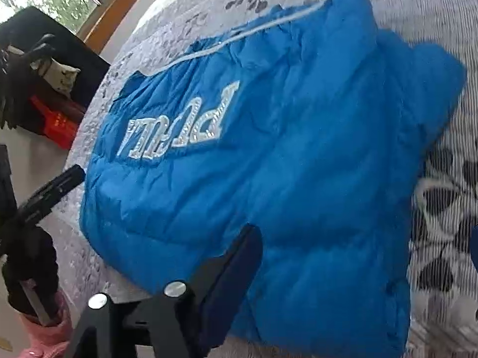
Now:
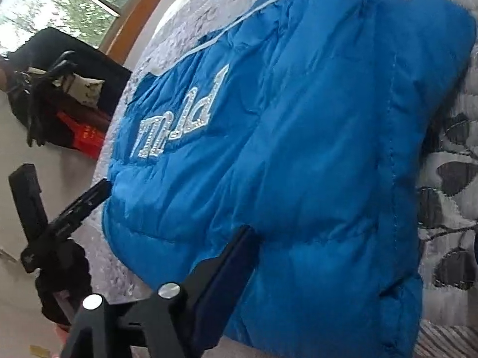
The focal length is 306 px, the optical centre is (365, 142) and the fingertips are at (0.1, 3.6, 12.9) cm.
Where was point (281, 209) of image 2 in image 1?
[303, 222]
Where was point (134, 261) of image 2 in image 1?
[132, 262]
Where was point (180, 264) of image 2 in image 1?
[190, 266]
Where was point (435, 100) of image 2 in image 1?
[431, 139]
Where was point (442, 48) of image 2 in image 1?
[439, 96]
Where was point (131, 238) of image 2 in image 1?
[128, 239]
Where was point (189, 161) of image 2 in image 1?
[203, 172]
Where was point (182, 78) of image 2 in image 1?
[177, 84]
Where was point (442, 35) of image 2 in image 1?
[440, 84]
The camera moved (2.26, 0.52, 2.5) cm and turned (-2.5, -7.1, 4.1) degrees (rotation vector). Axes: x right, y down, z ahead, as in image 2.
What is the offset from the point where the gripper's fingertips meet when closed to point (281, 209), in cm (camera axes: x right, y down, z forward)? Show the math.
Same point in image 1: (303, 222)
Lens distortion: small
Without the rotation = (303, 222) rotated by (2.5, 7.1, -4.1) degrees = (347, 209)
Disparity in x = 347 - 281 = 66 px
Pixels from centre = 347 - 365 = -18 px
Depth = (focal length · move right - pixels from centre · move ahead) / disparity = (306 · 2.26 - (-18) · 2.5) / 66 = (691.56 - (-45)) / 66 = 736.56 / 66 = 11.2 cm
Right of the camera ≈ -3.2 cm
Down from the camera ≈ 2.6 cm
From the fingertips = (right, down, depth) - fingertips = (-3.2, 2.6, 11.2) - (0.1, 3.6, 12.9) = (-3.3, -1.0, -1.7) cm
Between the fingers? maybe
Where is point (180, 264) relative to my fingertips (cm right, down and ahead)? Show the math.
Same point in image 1: (190, 266)
Lens distortion: too large to triangulate
Estimated depth ≈ 14.6 cm
Right of the camera ≈ -10.9 cm
Down from the camera ≈ 7.2 cm
From the fingertips = (right, down, depth) - fingertips = (-10.9, 7.2, 14.6) - (0.1, 3.6, 12.9) = (-11.0, 3.6, 1.7) cm
Between the fingers? no
